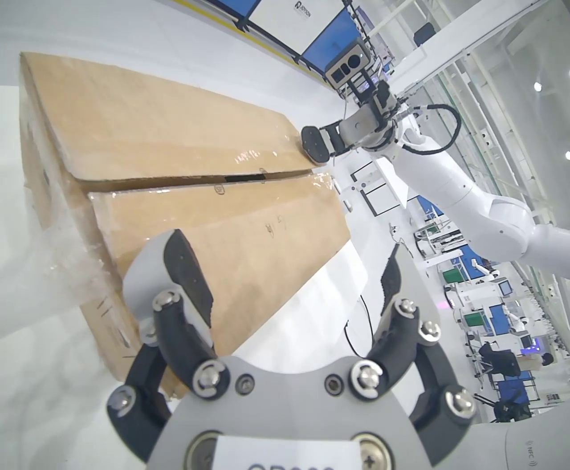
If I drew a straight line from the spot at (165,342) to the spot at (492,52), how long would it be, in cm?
695.9
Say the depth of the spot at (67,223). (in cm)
10.8
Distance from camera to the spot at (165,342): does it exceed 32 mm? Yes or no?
yes
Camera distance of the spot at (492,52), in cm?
388.4
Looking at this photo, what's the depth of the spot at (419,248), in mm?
4168
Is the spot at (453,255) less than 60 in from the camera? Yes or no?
no
